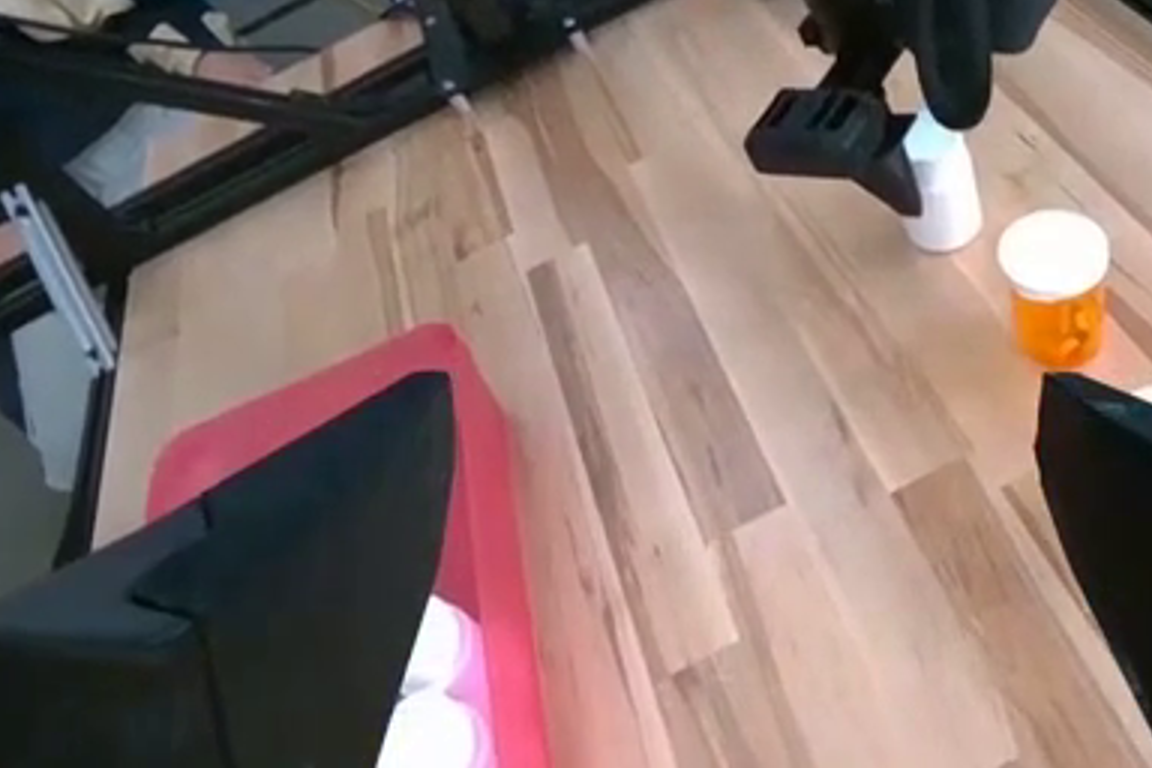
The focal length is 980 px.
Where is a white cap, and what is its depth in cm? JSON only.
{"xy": [1054, 244], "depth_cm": 42.0}
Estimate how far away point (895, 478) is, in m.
0.449
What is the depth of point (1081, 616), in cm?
38.3
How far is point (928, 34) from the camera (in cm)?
40.1
